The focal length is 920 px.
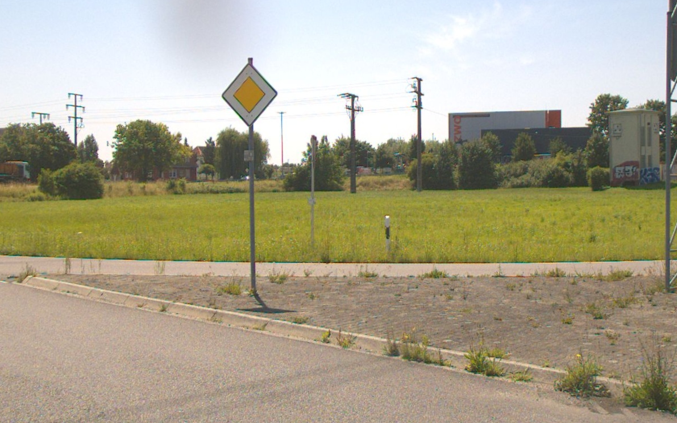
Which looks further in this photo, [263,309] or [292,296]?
[292,296]

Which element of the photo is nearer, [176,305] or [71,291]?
[176,305]

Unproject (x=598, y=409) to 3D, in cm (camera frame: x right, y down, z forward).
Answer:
(190, 138, 667)

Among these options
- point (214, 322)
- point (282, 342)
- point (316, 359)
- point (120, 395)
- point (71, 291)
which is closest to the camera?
point (120, 395)

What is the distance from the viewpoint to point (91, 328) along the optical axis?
1022cm

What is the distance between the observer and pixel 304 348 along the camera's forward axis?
886cm

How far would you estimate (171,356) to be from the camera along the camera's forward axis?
8.58m

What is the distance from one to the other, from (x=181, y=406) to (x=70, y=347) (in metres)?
2.88

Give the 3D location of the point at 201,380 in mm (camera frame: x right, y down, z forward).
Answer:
(-1112, 1308, 7527)

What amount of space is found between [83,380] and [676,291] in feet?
27.1

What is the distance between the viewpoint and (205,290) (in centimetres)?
1275

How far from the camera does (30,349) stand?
9082 millimetres

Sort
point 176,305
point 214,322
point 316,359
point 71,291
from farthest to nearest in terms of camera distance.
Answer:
point 71,291 > point 176,305 > point 214,322 > point 316,359

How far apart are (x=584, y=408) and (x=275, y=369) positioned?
8.85 feet

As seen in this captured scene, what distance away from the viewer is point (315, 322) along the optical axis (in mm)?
10014

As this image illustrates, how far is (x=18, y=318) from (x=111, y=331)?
5.50 ft

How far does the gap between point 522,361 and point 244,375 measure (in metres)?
2.36

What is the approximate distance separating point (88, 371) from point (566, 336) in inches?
175

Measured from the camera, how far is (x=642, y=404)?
6662 mm

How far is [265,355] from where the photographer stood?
28.2ft

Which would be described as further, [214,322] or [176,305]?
[176,305]

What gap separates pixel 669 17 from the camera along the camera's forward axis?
12522mm

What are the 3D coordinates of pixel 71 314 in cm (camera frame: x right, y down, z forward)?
(-327, 121, 1143)
